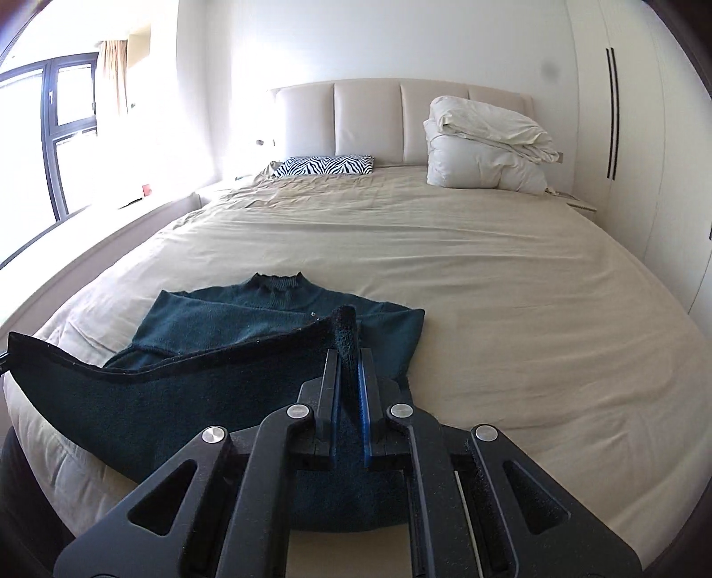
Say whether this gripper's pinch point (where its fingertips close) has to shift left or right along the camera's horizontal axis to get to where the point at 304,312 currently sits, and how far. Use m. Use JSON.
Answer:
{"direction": "left", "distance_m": 0.072}

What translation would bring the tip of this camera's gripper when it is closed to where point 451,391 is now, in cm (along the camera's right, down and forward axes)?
(11.6, 8.4, 16.2)

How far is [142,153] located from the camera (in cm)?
172.2

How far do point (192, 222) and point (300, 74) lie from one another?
4.772 feet

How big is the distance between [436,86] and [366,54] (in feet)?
1.783

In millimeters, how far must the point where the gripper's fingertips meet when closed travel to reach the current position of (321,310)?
296

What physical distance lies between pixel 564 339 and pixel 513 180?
0.949 m

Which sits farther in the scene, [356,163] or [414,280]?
[356,163]

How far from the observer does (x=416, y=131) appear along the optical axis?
1.466 metres

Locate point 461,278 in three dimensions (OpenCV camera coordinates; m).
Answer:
(0.204, -0.018, 0.483)

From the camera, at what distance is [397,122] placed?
58.15 inches

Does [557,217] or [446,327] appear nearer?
[446,327]

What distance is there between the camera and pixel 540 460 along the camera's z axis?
0.193 m

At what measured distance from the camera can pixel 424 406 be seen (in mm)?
278

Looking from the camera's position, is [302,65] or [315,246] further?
[302,65]

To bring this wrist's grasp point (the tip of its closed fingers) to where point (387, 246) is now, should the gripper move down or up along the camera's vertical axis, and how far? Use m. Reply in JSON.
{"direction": "up", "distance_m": 0.132}

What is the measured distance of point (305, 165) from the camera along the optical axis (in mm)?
1515

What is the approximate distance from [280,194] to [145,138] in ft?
5.932

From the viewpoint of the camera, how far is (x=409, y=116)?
1.436m

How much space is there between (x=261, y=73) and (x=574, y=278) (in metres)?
2.281

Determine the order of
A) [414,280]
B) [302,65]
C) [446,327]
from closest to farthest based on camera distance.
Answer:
[446,327] < [414,280] < [302,65]

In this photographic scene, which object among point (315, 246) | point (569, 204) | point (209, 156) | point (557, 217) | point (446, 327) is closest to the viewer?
point (446, 327)

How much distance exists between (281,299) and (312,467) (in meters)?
0.396

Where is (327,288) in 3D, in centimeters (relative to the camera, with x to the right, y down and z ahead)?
(-4.2, 0.1, 48.2)

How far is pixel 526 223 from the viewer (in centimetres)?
71.6

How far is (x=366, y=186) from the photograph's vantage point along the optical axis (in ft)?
3.782

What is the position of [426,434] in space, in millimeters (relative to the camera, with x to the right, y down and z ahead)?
(20, 39, 64)
